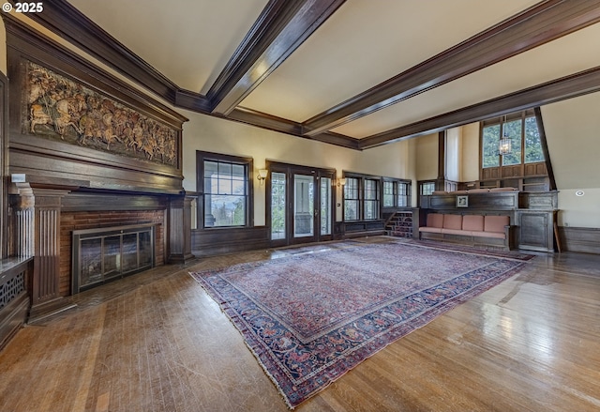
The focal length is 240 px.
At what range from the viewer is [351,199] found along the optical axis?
27.4ft

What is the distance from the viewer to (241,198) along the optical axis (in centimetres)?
589

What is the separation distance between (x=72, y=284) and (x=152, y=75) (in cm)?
342

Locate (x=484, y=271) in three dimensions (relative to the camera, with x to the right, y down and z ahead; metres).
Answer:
(3.22, 1.15, 4.17)

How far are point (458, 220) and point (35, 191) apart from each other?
9252 mm

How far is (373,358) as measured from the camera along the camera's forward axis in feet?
5.93

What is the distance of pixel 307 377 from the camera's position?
160 cm

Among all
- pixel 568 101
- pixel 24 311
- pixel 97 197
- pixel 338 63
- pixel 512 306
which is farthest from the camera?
pixel 568 101

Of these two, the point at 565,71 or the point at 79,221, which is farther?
the point at 565,71

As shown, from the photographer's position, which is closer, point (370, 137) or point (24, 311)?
point (24, 311)

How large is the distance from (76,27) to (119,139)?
1.35m

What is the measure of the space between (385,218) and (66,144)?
922 cm

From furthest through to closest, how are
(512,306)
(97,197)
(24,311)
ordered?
(97,197) → (512,306) → (24,311)

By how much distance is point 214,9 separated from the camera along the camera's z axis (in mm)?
2809

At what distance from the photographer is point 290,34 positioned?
2.88m

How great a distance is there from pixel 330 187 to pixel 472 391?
21.1 feet

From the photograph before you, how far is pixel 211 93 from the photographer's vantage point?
15.9 ft

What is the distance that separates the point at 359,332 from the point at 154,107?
463 cm

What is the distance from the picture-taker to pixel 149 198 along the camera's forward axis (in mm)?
4133

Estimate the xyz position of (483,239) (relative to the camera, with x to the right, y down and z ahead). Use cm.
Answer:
(517, 95, 674)

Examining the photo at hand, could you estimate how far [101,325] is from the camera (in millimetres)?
2291

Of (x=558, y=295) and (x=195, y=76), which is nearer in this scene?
(x=558, y=295)

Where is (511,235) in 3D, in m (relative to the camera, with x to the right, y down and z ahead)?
(5.59, 0.77, 6.31)
